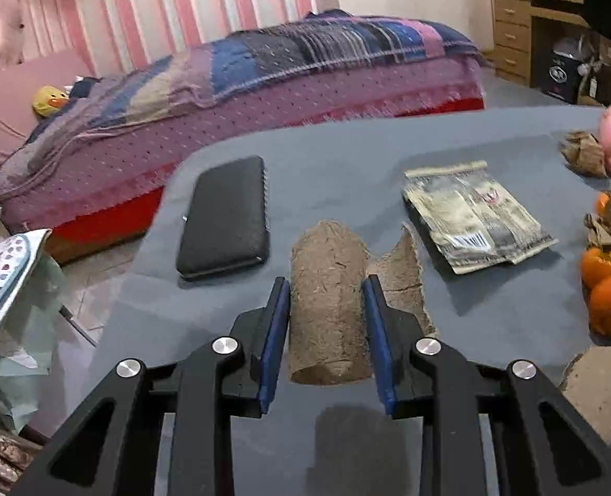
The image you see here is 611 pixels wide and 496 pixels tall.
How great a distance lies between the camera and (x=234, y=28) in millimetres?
2307

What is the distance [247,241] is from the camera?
0.839 ft

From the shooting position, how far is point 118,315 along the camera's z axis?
0.242 meters

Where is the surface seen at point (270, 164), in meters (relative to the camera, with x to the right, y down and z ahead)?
(-0.041, -0.094, 0.356)

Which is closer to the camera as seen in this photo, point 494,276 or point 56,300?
point 494,276

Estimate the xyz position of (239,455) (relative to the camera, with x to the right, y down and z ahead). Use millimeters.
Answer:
(-38, 116, 149)

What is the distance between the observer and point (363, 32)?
0.949 metres

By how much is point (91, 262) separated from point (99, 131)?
0.620m

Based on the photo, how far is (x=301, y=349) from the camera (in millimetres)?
104

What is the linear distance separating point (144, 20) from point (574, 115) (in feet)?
10.065

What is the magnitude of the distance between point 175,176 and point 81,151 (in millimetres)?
801

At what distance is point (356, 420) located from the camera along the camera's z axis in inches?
6.04

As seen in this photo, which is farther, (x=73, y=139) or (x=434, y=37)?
(x=434, y=37)

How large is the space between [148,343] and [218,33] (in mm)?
2927

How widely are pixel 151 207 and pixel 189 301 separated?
98.8 centimetres

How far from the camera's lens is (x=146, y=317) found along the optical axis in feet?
0.768

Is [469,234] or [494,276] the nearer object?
[494,276]

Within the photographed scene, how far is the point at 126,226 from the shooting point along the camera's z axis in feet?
3.653

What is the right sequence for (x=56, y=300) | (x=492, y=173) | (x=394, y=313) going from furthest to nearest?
(x=56, y=300)
(x=492, y=173)
(x=394, y=313)

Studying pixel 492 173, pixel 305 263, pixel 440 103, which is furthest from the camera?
pixel 440 103

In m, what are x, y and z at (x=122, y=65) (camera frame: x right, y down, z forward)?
(-1.700, -1.575, 2.215)

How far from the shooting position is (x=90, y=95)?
166.1cm

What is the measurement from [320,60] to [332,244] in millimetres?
1001
